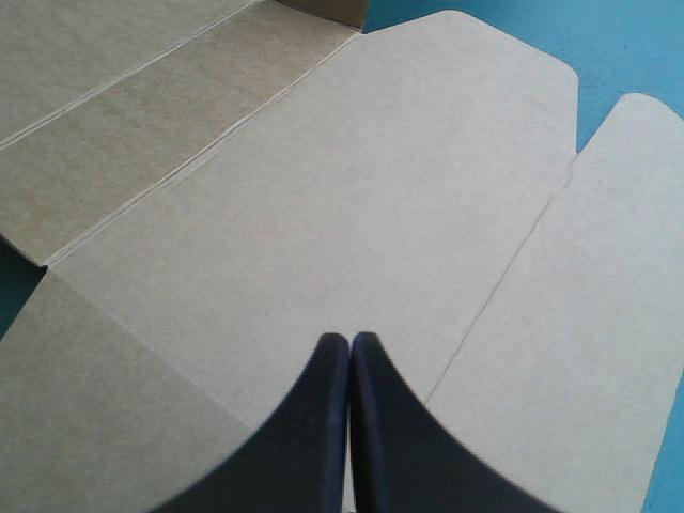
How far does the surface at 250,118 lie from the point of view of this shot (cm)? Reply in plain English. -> 35.3 cm from the camera.
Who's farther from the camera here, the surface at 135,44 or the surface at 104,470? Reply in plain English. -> The surface at 135,44, I'd say.
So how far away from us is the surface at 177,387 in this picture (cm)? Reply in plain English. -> Close to 24.0 cm.
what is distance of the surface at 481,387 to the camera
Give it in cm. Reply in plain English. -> Approximately 25.5 cm.
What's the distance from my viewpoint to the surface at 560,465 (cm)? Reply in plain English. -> It's about 23.7 cm away.
